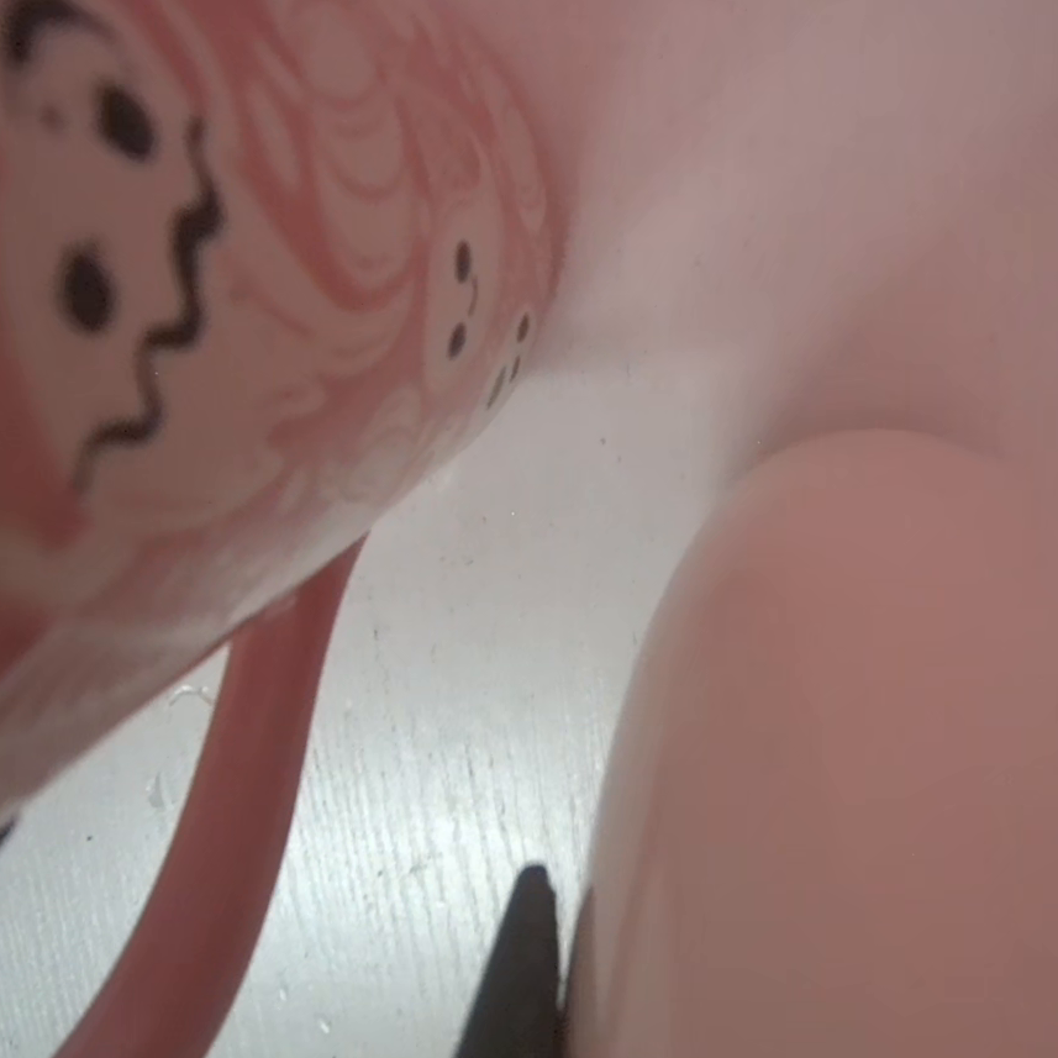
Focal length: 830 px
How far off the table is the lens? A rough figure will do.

0.14 m.

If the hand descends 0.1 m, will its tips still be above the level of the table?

No.

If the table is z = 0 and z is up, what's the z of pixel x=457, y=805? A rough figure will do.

0.00 m.

